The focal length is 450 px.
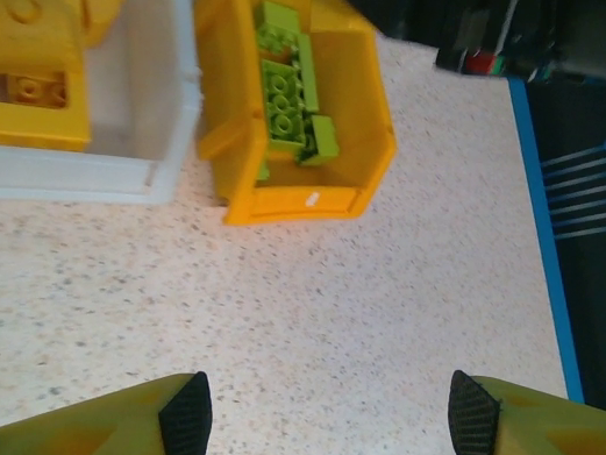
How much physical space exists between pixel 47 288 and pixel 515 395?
24.9cm

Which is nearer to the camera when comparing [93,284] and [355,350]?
[93,284]

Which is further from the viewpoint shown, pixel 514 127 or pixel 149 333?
pixel 514 127

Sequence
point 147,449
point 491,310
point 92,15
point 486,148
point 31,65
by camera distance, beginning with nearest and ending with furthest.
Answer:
point 147,449
point 31,65
point 92,15
point 491,310
point 486,148

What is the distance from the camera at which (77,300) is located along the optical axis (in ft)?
0.849

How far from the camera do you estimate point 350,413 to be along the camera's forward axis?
0.356 meters

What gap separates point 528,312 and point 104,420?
57.6 cm

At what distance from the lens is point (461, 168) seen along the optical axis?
0.517 metres

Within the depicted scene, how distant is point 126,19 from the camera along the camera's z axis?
0.303 meters

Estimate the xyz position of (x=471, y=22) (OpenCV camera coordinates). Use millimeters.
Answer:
(42, -51, 111)

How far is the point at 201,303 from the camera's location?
0.302m

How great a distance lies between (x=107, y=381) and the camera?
260 mm

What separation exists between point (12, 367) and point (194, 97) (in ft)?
0.547

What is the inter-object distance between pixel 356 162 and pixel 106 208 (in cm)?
17.8

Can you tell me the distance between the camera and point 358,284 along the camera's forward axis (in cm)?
38.8

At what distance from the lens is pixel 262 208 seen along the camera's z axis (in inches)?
11.88

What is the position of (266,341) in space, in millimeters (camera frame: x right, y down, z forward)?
(-25, 82, 325)

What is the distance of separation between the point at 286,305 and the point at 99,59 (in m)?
0.207

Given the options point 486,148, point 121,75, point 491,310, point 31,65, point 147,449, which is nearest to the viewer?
point 147,449

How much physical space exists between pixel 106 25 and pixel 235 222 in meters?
0.140

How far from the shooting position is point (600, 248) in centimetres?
59.8

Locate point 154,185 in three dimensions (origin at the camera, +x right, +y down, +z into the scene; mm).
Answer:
(-83, -23, 257)

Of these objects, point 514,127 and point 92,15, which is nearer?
point 92,15
